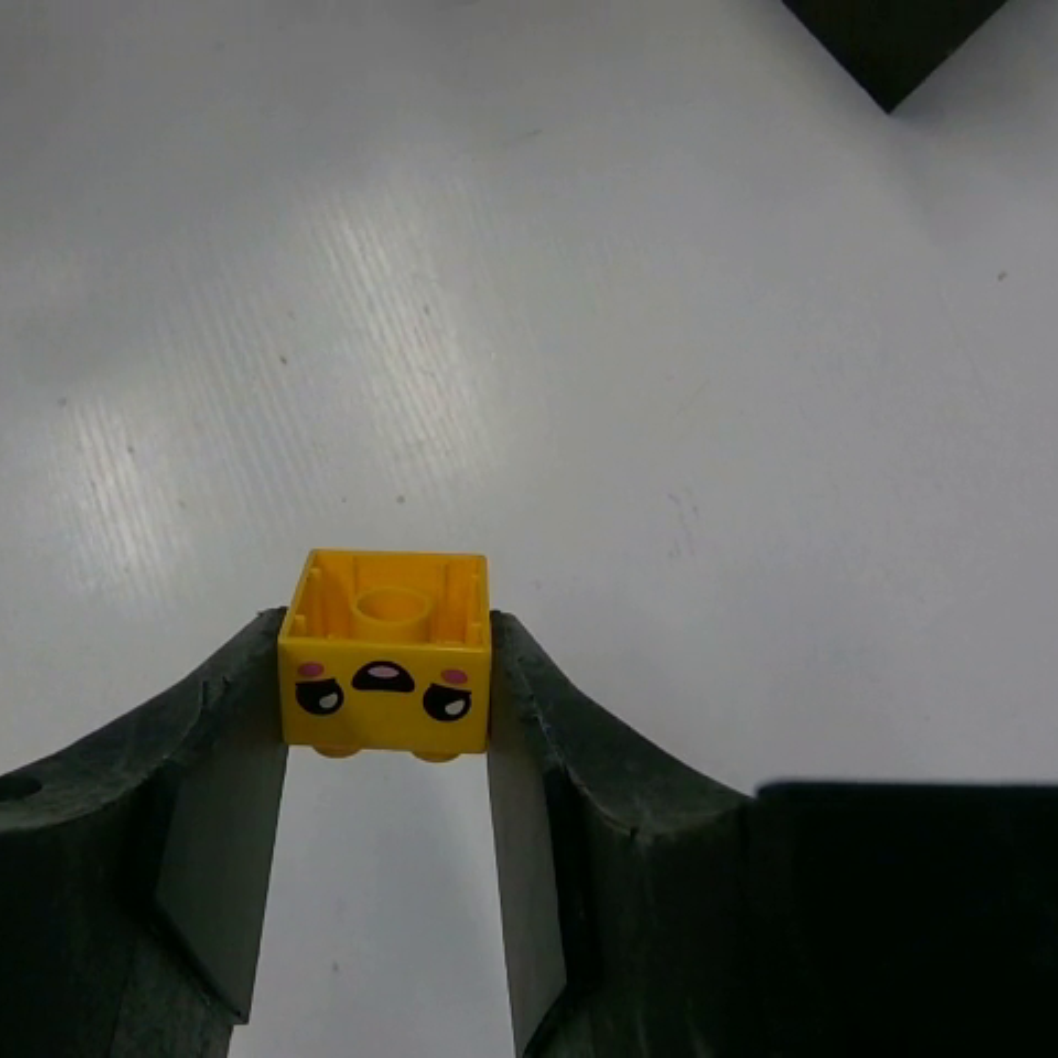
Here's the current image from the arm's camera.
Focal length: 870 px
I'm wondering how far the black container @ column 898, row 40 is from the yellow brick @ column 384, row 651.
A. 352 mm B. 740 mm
A

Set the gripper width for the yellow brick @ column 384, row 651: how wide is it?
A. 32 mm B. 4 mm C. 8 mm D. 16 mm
A

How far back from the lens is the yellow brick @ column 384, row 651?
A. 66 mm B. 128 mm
B

